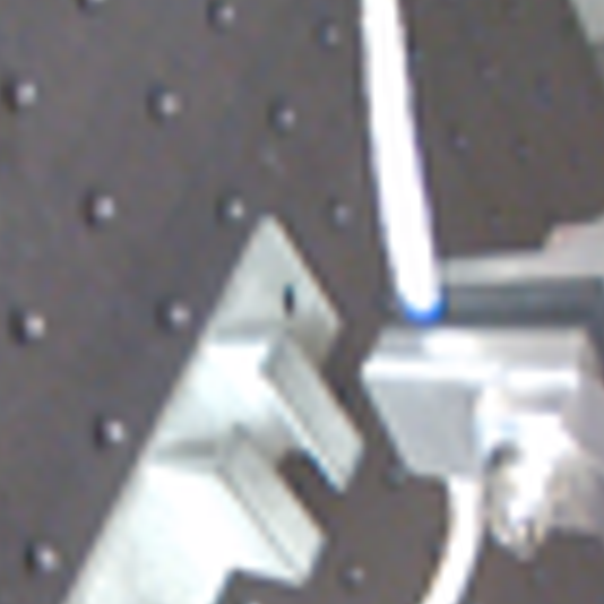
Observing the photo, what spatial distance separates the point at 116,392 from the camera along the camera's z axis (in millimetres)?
188

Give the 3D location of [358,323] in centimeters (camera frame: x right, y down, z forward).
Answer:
(1.5, 0.4, 23.8)

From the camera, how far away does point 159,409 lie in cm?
19.5

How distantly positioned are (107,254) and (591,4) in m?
1.104

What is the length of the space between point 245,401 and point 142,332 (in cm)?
2.7

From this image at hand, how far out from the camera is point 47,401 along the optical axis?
0.177m

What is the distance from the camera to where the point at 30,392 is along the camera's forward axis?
174mm

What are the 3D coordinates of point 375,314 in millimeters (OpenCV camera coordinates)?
(20, 3, 243)

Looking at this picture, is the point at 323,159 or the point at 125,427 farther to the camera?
the point at 323,159

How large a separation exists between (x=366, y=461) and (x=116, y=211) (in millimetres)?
88

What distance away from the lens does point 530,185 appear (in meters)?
0.297

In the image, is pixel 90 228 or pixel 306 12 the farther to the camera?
pixel 306 12

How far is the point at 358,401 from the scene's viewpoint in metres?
0.238

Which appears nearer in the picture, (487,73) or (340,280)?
(340,280)

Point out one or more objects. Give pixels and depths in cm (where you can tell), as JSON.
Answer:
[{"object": "metal bracket", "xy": [228, 504], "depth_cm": 17.8}, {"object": "cable", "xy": [418, 220]}]

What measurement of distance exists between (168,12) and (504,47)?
0.134 m

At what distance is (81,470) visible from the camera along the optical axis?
18.1 cm

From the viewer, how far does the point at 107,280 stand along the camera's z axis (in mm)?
187
